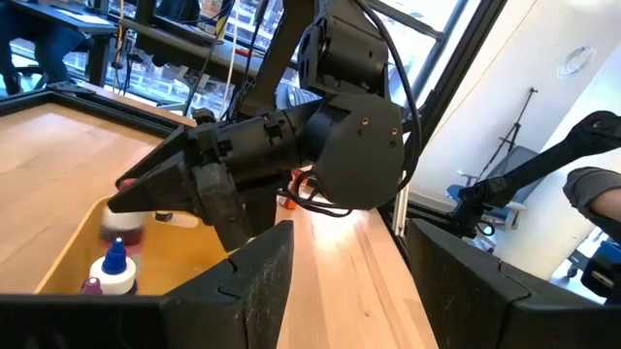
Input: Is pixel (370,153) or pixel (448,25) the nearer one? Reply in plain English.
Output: Pretty sure it's pixel (370,153).
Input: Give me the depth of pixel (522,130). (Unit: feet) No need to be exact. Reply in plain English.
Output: Depth: 9 ft.
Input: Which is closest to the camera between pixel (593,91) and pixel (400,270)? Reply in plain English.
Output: The closer one is pixel (400,270).
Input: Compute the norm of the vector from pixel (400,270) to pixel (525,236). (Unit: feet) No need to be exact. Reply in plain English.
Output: Best guess: 9 ft.
